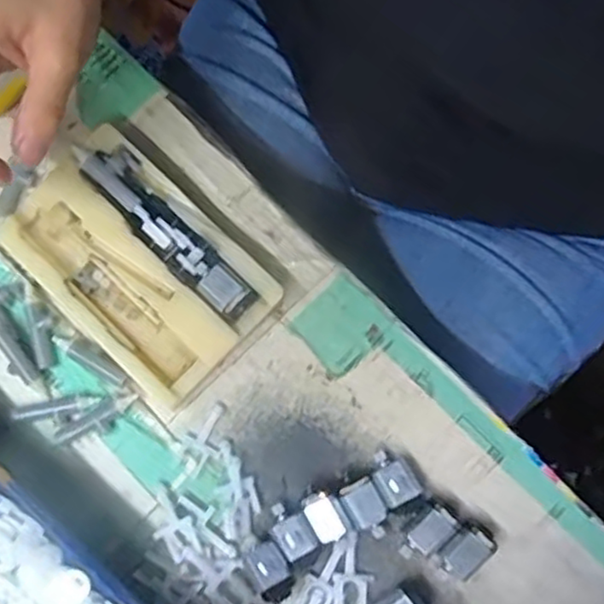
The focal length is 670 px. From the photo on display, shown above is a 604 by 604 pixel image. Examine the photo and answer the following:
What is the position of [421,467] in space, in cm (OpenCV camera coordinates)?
(6.0, 8.8, 35.9)

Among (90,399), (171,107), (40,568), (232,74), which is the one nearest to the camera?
(40,568)

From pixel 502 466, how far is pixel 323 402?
0.318 ft

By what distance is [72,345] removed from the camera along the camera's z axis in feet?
1.14

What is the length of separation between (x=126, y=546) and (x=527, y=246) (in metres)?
0.30

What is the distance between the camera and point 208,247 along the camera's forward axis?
0.35 meters

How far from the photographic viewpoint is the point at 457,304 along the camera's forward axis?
426mm

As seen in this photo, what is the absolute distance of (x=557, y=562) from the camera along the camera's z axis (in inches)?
13.98

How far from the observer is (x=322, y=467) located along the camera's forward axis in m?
0.35

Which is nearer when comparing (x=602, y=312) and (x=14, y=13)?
(x=14, y=13)

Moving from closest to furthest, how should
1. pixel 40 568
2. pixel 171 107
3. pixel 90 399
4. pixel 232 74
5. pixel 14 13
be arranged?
pixel 14 13, pixel 40 568, pixel 90 399, pixel 171 107, pixel 232 74

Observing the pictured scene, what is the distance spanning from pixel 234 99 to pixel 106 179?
0.414ft

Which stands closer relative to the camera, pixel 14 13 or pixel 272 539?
pixel 14 13

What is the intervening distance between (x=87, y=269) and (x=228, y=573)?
0.585 feet

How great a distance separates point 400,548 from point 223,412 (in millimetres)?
114

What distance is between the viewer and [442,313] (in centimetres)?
42.6

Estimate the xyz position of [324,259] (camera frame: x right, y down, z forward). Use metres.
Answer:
(0.010, -0.022, 0.377)

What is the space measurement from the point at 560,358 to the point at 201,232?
0.25 metres

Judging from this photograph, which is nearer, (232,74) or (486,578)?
(486,578)

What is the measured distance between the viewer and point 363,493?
0.34 metres

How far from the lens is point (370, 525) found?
33.8 cm

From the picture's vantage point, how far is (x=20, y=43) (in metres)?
0.29

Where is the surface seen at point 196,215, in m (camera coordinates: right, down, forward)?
(-0.059, -0.046, 0.360)
